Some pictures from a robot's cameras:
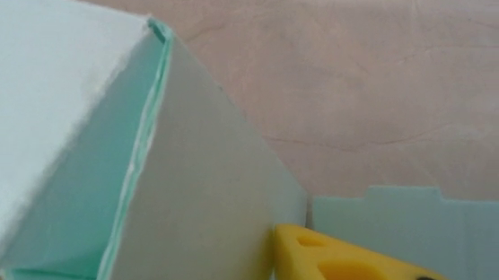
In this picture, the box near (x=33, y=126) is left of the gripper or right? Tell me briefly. Left, I think.
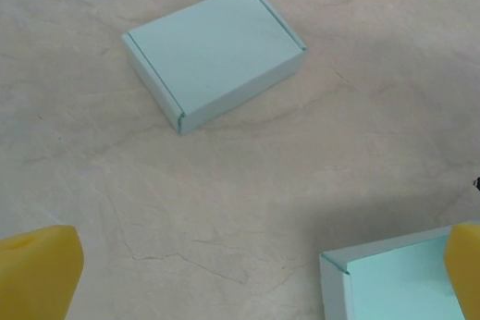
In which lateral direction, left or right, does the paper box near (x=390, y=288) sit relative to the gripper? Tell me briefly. Right, as far as I can tell.
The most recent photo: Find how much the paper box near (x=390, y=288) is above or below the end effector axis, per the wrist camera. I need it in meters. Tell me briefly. Just 0.173 meters down.
